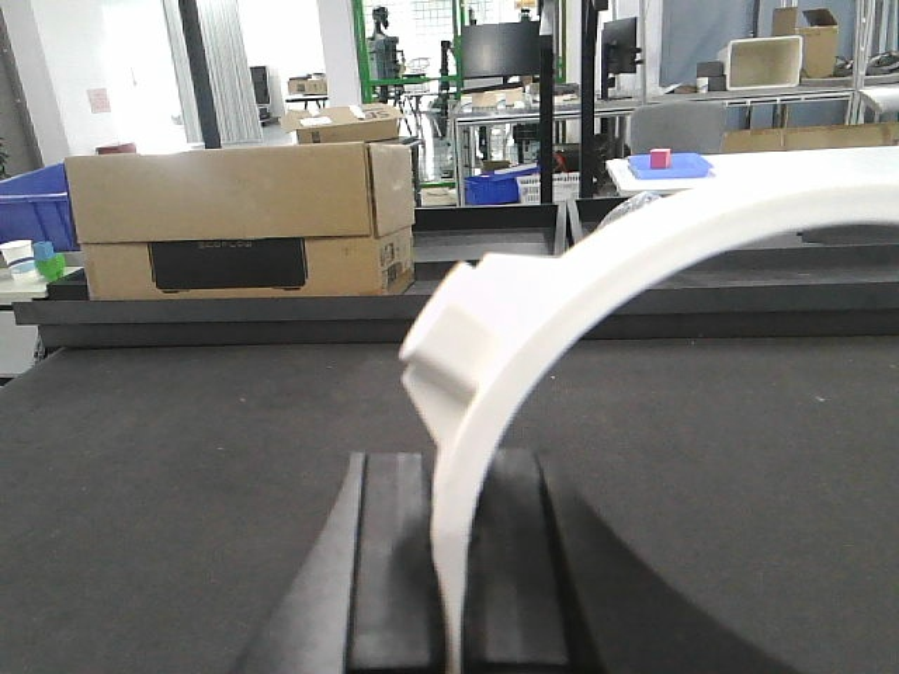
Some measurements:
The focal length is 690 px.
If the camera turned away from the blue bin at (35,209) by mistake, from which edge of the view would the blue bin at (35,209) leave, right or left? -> left
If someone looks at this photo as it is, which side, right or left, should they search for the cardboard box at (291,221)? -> left
